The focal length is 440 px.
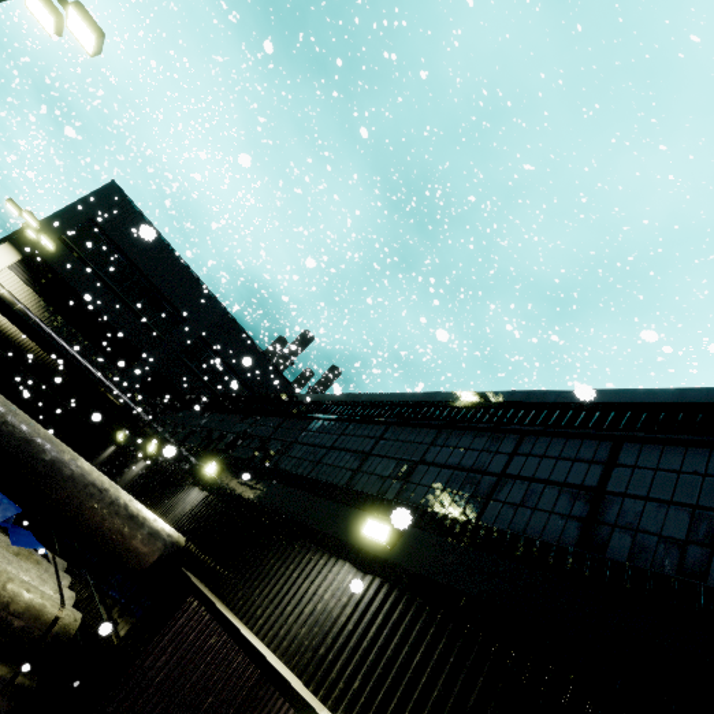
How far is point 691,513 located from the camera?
350 centimetres

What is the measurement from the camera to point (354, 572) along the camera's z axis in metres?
5.15

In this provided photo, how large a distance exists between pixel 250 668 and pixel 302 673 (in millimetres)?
3709

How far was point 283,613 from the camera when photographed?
5.33m

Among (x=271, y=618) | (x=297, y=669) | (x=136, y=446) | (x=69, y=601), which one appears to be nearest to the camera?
(x=297, y=669)

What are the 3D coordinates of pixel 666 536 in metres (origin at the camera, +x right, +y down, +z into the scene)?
(2.67, 1.56, 3.47)

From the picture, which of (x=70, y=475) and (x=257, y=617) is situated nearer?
(x=257, y=617)

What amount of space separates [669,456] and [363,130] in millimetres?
6521

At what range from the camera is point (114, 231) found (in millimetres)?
25861

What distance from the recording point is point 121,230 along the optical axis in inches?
1026

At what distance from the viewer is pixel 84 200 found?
984 inches

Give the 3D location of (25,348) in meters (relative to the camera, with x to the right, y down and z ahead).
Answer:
(-16.31, -0.29, 23.06)

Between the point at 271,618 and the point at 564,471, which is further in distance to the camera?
the point at 271,618

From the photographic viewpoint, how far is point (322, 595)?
17.0 feet

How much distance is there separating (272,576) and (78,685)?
3817 mm

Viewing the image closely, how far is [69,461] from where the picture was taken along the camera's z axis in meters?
7.48

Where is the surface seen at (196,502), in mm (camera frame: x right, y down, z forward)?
(-3483, 3234, 9648)

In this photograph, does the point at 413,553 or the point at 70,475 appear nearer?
the point at 413,553

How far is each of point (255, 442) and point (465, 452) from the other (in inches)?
250

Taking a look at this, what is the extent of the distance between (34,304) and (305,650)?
25.0 meters

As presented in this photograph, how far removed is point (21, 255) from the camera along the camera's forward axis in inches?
914

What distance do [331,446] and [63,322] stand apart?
21776mm

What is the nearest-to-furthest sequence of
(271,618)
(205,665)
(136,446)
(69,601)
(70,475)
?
(271,618), (205,665), (70,475), (69,601), (136,446)
